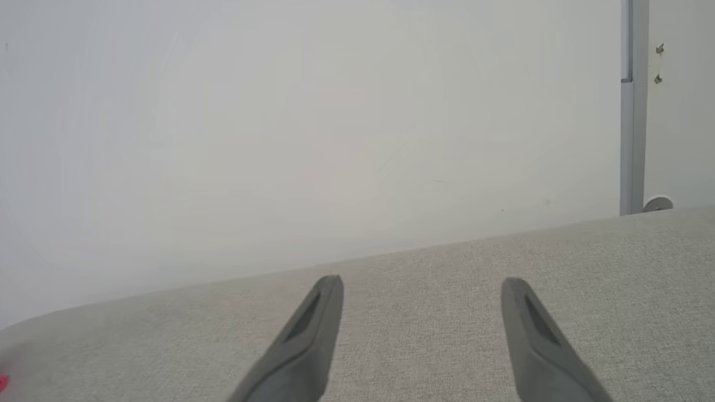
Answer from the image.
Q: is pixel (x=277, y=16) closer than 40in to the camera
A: Yes.
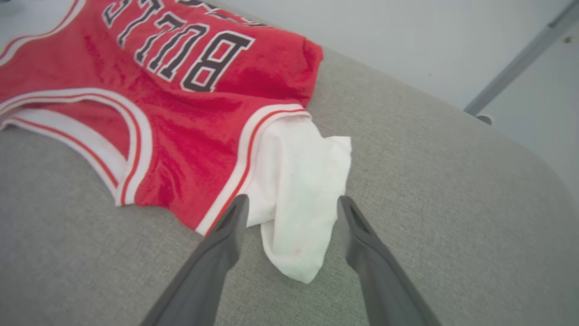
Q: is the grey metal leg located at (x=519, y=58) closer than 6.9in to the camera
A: No.
